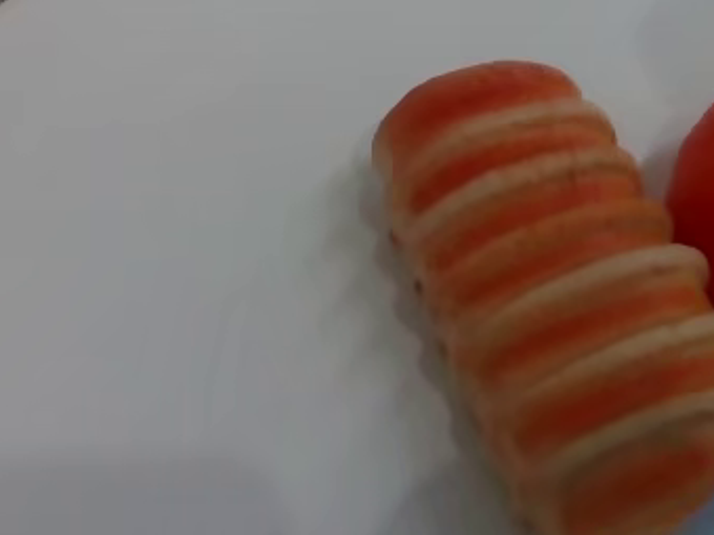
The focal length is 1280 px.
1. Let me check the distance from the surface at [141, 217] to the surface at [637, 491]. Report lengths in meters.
Around 0.139 m, point to point.
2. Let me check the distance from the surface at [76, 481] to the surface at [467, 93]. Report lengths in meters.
Around 0.129 m, point to point.
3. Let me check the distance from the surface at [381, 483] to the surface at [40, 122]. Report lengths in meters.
Around 0.134 m, point to point.
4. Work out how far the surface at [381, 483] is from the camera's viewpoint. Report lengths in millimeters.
It's 294 mm away.
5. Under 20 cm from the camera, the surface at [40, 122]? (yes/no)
no
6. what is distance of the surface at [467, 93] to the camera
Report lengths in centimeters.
30.8 cm.
